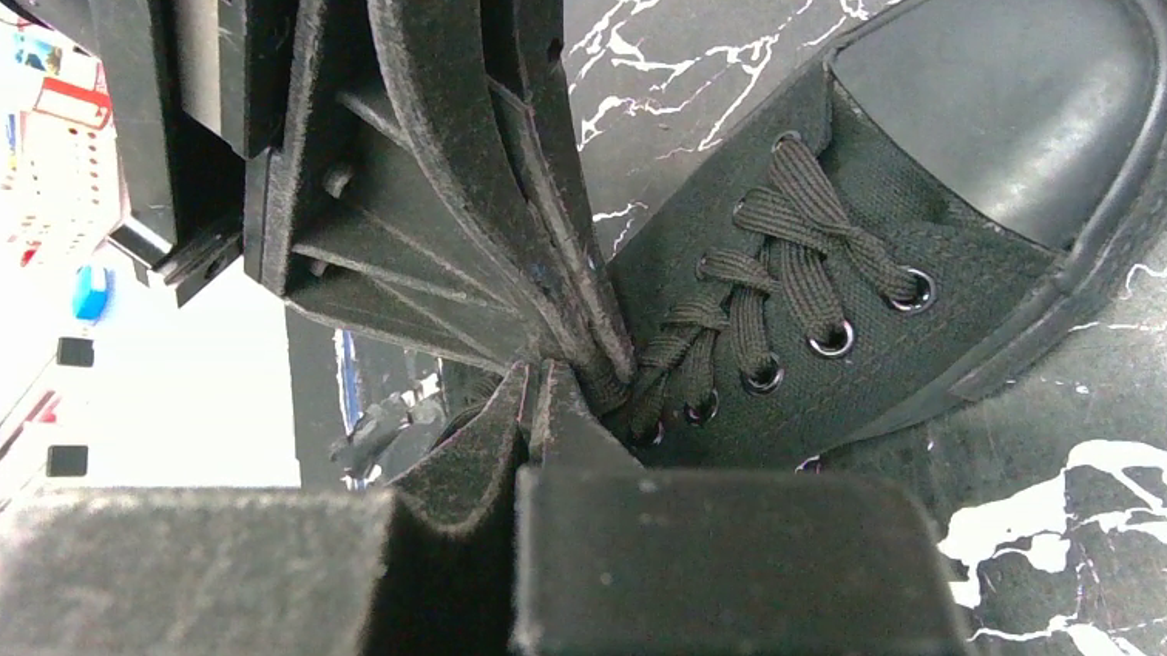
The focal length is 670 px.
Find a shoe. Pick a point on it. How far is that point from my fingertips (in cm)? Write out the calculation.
Where the fingertips would meet: at (538, 375), depth ~ 14.9 cm
Shoe: at (920, 215), depth ~ 13.2 cm
Ahead = object depth - fingertip depth = 13.2 - 14.9 = -1.7 cm
Right of the fingertips ~ 7.7 cm
Down from the fingertips ~ -3.4 cm
Distance = sqrt(ahead**2 + right**2 + down**2) = sqrt((-1.7)**2 + 7.7**2 + (-3.4)**2) = 8.6 cm
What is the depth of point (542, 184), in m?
0.130
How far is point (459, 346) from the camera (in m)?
0.157
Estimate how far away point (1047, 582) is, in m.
0.143
